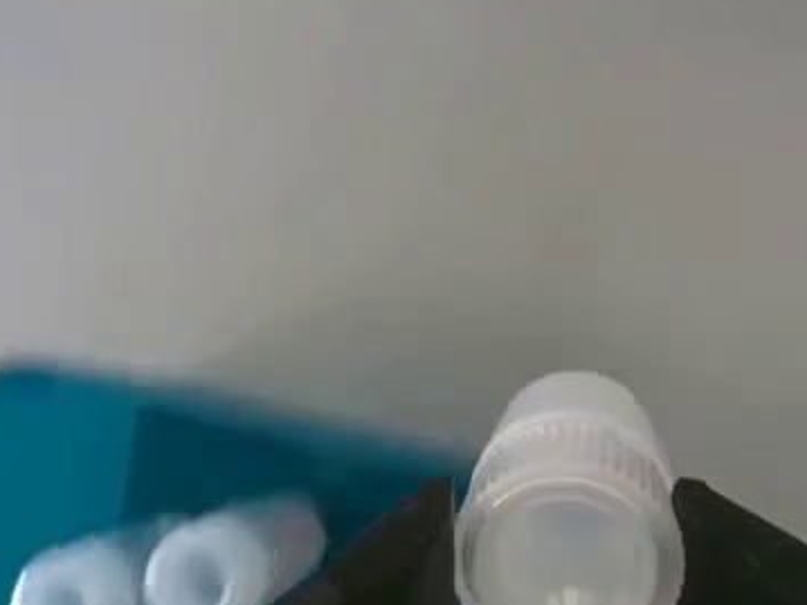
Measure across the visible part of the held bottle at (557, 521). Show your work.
True size ≈ 2.8 cm
Endpoints: (455, 521), (675, 521)
Size in the image = 675 − 455 = 220 px
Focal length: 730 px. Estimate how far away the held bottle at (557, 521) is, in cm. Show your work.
Depth = focal length × true size ÷ size in the image = 730 × 2.8 ÷ 220 = 9.3 cm
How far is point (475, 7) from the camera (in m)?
0.25
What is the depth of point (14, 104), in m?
0.28
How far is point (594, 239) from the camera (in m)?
0.25
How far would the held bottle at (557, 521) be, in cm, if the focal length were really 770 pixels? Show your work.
Depth = focal length × true size ÷ size in the image = 770 × 2.8 ÷ 220 = 9.8 cm
